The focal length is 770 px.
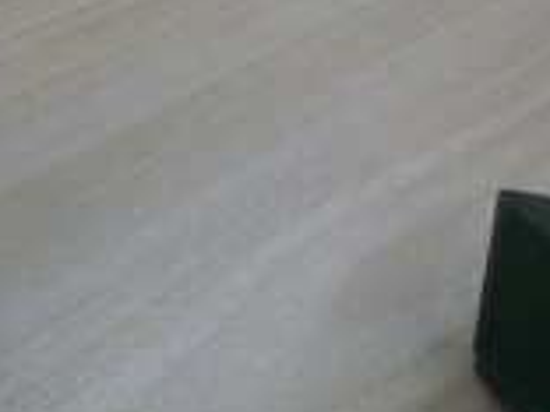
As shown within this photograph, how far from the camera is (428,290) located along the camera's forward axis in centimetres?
11.3

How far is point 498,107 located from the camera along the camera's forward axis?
136 millimetres

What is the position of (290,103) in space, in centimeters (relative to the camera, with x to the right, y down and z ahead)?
(0.2, -1.7, 12.9)

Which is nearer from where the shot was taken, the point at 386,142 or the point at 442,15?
the point at 386,142

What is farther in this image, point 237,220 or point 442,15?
point 442,15

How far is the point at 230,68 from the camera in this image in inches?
5.15

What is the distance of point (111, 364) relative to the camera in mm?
97

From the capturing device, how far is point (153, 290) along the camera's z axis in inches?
4.11

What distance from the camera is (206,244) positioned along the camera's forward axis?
0.362ft

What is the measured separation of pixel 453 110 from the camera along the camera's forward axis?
134mm

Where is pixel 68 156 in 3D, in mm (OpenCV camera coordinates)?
(-32, -8, 114)

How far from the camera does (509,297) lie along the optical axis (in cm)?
9.1

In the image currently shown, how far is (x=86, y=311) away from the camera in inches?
3.95

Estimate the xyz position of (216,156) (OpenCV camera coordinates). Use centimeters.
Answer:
(-0.9, -0.8, 11.9)

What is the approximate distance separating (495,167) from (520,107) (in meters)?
0.015

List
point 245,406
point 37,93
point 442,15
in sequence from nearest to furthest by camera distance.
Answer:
point 245,406
point 37,93
point 442,15

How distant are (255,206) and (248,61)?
30 millimetres

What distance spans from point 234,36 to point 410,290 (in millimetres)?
54

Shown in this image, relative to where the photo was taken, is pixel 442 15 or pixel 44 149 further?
pixel 442 15

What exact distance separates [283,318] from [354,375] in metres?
0.011

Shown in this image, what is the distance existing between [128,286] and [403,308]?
0.123 feet

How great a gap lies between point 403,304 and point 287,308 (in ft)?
0.053

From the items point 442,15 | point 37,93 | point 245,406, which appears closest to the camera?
point 245,406
